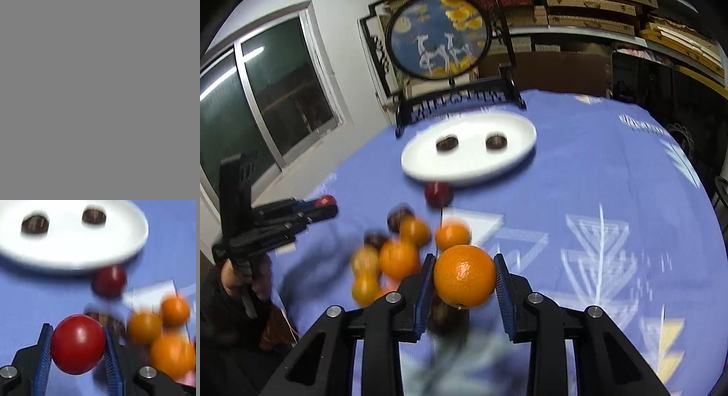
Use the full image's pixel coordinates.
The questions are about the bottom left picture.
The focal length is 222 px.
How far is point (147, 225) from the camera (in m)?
0.327
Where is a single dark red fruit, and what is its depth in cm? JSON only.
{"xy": [110, 281], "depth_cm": 24.3}
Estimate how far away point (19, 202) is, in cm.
38.5
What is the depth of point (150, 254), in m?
0.336
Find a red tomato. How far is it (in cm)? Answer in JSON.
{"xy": [78, 343], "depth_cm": 10.4}
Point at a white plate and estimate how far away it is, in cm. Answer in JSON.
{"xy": [66, 251], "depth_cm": 31.4}
